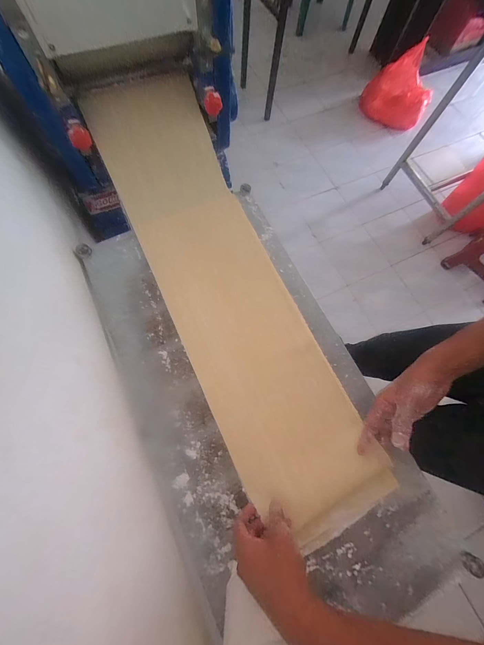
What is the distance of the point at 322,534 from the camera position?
39.3cm

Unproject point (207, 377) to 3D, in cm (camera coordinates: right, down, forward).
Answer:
(-6.3, 9.9, 46.0)

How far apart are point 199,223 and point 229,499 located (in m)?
0.52

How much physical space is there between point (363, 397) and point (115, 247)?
0.56 meters

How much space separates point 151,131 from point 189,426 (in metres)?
0.57

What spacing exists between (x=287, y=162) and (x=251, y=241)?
57.19 inches

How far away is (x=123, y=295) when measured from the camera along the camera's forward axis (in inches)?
19.60

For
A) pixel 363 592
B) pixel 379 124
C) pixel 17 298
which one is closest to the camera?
pixel 363 592

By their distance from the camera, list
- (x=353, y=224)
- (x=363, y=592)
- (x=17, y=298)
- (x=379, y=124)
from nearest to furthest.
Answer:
(x=363, y=592), (x=17, y=298), (x=353, y=224), (x=379, y=124)

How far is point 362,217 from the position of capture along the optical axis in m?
1.58

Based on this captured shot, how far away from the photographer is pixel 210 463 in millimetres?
419

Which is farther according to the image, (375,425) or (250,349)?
(250,349)

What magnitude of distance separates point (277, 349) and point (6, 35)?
604mm

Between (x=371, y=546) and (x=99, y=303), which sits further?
(x=99, y=303)

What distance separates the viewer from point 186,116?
1.702 feet

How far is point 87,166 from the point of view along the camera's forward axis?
0.54 m

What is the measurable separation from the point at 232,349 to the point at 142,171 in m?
0.41

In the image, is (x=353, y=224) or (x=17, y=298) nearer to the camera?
(x=17, y=298)

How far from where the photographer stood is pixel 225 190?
1.832 feet

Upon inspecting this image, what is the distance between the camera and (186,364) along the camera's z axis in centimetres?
46.5

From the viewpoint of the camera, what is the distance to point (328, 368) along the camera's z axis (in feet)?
1.54

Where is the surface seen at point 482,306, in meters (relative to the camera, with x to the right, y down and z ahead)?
(1.343, -0.091, 1.423)

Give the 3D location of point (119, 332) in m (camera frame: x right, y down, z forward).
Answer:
(-0.230, 0.020, 0.478)
